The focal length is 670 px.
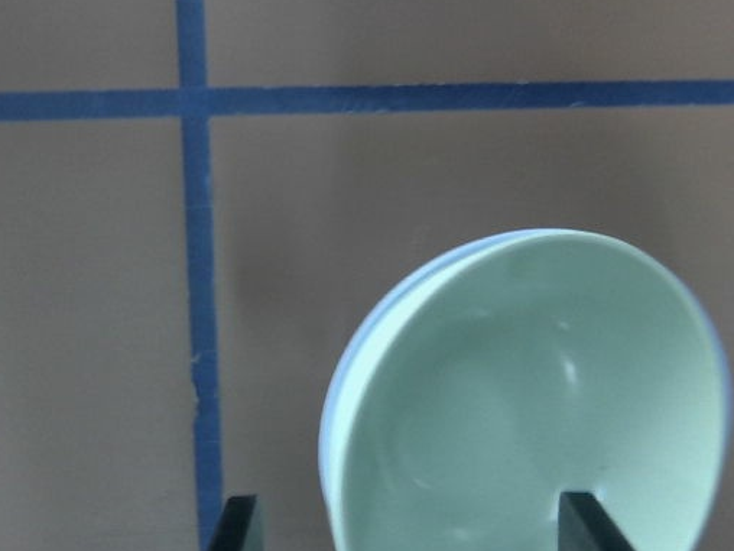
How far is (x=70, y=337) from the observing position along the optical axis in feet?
0.806

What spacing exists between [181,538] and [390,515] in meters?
0.087

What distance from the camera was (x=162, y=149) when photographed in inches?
9.51

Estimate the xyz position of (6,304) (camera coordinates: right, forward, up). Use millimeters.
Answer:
(-131, 241, -11)

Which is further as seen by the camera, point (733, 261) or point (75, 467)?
point (733, 261)

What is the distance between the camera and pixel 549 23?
254 millimetres

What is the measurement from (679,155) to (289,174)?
0.154m

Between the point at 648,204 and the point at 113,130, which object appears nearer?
the point at 113,130

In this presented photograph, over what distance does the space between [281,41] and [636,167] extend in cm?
14.5

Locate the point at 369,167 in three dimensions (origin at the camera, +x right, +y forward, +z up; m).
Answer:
(0.001, 0.252, 0.041)

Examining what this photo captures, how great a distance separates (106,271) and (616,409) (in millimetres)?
194

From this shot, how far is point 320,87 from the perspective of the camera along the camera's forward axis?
0.808ft

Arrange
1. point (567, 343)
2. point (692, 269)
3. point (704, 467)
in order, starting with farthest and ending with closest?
point (692, 269), point (567, 343), point (704, 467)

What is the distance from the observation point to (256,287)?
0.826ft

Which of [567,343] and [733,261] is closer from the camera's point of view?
[567,343]

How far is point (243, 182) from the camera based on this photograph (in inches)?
9.71

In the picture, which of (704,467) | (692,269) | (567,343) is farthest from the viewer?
(692,269)

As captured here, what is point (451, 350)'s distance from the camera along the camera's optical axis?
0.248m

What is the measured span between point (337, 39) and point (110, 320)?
5.22 inches

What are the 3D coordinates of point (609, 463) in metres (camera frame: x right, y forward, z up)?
(0.091, 0.252, -0.071)

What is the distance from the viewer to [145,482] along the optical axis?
25.6cm

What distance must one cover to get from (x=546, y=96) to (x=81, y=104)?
0.561 ft

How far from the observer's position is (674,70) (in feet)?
0.862
